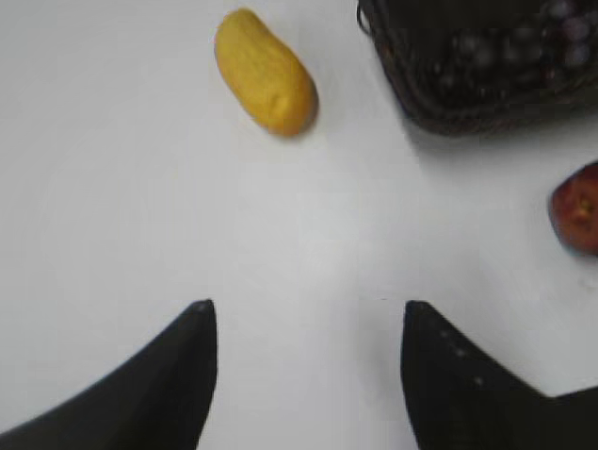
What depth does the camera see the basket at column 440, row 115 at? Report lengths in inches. About 11.5 inches
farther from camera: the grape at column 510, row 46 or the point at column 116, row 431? The grape at column 510, row 46
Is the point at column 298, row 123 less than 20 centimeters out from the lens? No
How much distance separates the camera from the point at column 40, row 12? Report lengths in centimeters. About 46.1 centimeters
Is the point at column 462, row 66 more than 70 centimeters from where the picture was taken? No
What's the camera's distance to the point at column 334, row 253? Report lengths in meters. About 0.388 meters
